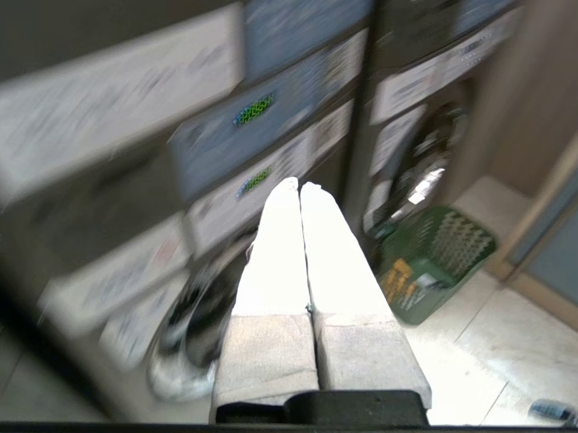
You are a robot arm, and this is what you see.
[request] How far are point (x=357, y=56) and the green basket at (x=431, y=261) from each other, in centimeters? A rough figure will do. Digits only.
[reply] 120
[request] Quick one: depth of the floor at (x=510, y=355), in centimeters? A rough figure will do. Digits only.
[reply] 153
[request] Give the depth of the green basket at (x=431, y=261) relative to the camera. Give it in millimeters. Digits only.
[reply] 1698
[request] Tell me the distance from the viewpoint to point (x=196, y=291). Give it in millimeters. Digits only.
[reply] 692
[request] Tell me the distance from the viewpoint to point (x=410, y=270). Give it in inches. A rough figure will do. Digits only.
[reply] 61
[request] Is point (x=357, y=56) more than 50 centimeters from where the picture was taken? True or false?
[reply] True.
